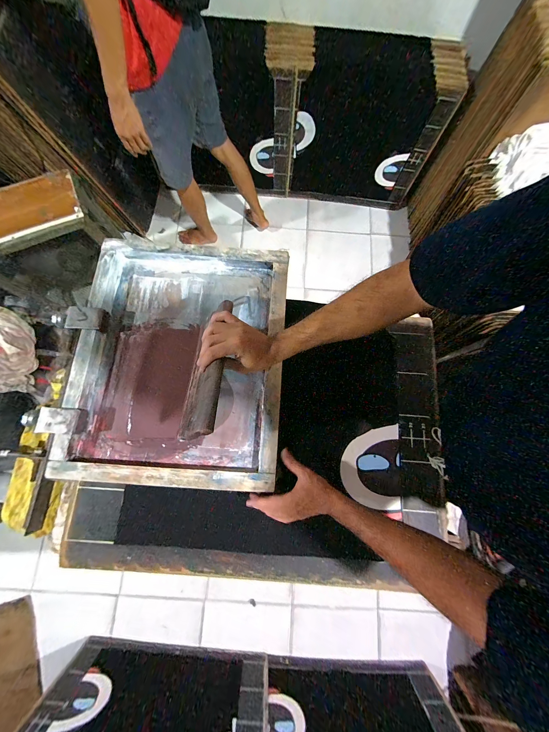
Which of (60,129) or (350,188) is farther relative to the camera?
(350,188)

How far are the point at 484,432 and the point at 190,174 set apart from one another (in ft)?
4.670

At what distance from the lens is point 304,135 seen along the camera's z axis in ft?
4.195

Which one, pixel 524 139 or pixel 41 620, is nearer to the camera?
pixel 524 139

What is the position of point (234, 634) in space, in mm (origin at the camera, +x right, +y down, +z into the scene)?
(-184, 1228, 1123)

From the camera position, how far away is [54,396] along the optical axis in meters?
0.592

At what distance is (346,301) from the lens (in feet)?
1.280

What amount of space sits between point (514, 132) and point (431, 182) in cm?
46.6

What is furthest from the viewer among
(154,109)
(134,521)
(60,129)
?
(60,129)

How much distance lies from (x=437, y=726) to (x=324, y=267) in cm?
203.9

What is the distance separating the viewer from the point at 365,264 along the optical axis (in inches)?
60.09

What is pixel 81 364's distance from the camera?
552 millimetres

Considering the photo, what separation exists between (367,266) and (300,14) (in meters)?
1.100

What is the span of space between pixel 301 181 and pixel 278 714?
8.198ft

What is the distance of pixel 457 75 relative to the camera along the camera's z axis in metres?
1.041

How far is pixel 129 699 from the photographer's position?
94.8 cm

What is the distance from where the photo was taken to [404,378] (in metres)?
0.597

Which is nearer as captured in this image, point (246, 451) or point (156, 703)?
point (246, 451)

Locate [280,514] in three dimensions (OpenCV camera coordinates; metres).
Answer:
(0.012, 0.290, 0.479)

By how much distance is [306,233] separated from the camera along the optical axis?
1.543 m

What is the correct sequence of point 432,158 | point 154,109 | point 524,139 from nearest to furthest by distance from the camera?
point 154,109
point 524,139
point 432,158

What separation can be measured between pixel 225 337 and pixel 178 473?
1.019ft

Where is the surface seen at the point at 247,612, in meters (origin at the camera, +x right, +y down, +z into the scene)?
(-0.124, 1.139, 1.134)
